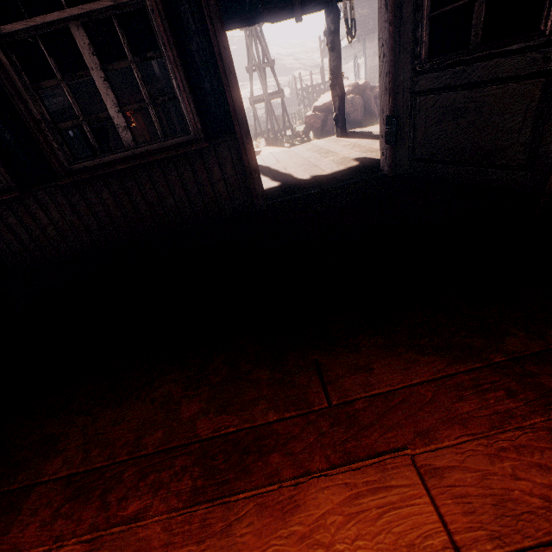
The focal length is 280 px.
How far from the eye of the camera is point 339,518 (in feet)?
2.60

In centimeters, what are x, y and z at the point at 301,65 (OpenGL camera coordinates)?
(501, 4135, -5434)

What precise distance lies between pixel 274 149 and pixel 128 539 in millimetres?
14598

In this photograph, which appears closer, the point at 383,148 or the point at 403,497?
the point at 403,497

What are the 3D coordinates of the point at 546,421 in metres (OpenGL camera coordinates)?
(0.88, -0.47, -0.90)

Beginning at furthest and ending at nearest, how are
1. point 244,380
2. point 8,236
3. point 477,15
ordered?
point 8,236
point 477,15
point 244,380

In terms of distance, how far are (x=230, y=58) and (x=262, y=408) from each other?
295 cm

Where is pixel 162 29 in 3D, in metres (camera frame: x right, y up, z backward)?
(-0.98, 2.14, -2.40)

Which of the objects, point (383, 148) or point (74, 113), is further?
point (74, 113)

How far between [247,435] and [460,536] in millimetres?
691

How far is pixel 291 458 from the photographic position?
0.97 meters

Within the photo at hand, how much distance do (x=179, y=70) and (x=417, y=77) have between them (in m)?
2.21

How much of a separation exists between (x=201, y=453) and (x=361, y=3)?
34.8m

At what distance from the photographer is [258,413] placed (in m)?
1.14

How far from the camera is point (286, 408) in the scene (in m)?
1.13

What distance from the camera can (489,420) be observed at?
36.8 inches

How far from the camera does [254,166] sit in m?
3.05

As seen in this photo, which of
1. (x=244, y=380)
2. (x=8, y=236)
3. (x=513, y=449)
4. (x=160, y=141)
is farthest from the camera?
(x=8, y=236)

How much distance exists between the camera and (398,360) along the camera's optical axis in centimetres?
120

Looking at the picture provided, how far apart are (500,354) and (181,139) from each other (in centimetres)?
310

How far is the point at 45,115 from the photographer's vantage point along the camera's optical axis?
2.65m

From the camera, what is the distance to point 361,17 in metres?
23.9
